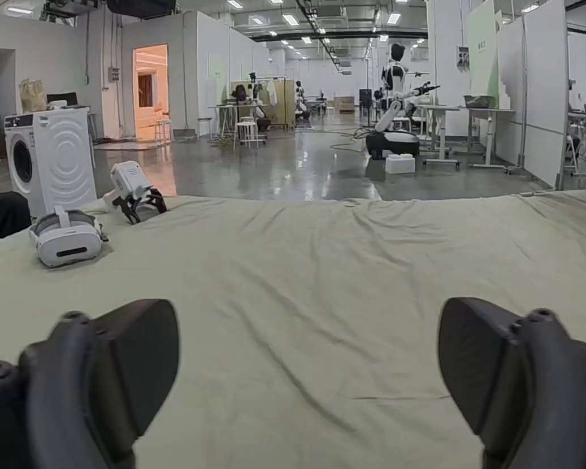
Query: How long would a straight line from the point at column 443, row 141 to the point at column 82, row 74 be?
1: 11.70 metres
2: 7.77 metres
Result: 2
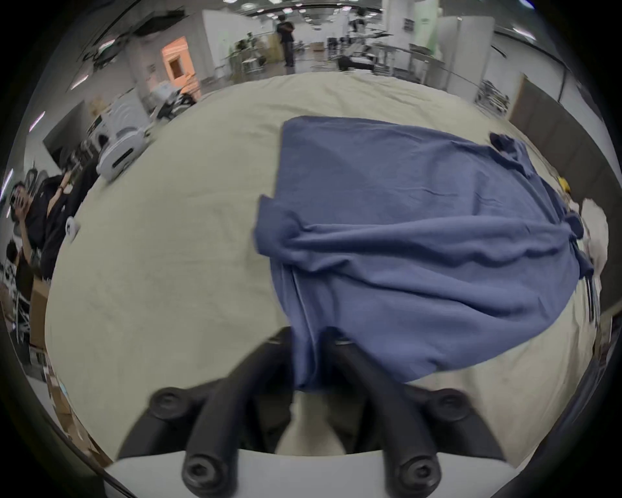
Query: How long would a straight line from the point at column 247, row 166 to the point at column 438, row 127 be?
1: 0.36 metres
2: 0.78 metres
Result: 1
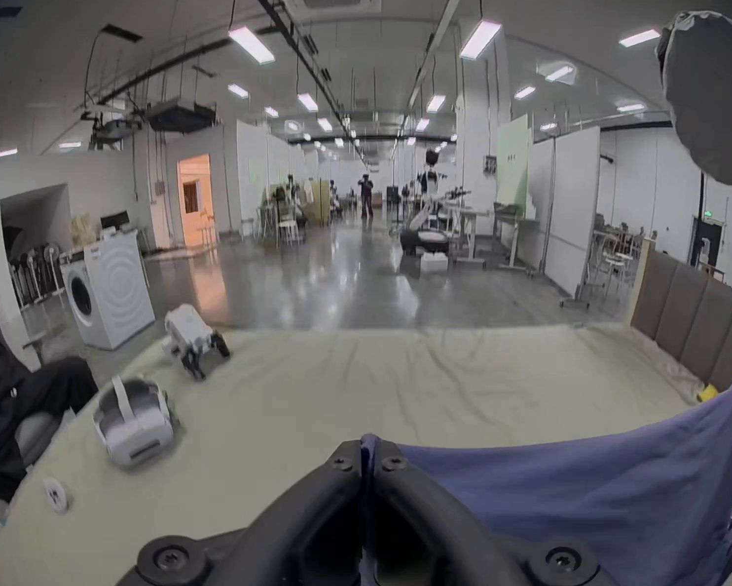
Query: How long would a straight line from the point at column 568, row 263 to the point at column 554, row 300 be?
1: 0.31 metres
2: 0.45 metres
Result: 2
